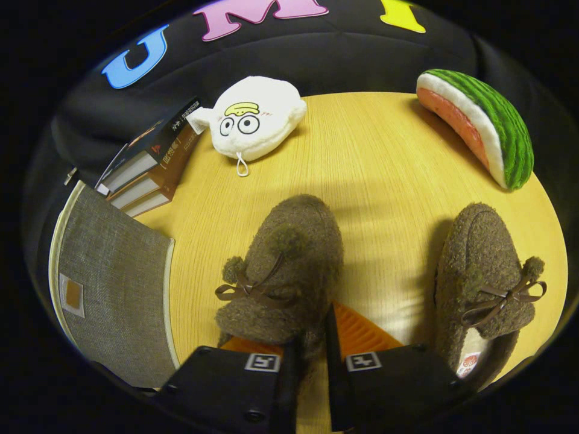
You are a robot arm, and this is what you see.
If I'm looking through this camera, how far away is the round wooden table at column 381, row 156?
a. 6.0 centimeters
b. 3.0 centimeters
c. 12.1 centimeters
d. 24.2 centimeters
d. 24.2 centimeters
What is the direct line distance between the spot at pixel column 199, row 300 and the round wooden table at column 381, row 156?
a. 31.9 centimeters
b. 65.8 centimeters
a. 31.9 centimeters
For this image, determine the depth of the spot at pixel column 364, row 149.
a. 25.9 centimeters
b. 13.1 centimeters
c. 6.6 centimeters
a. 25.9 centimeters
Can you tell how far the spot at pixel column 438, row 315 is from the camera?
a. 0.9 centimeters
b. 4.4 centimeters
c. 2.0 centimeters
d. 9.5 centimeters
d. 9.5 centimeters
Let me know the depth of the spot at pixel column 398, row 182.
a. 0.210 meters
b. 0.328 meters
a. 0.210 meters
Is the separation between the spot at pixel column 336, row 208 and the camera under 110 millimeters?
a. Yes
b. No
b. No
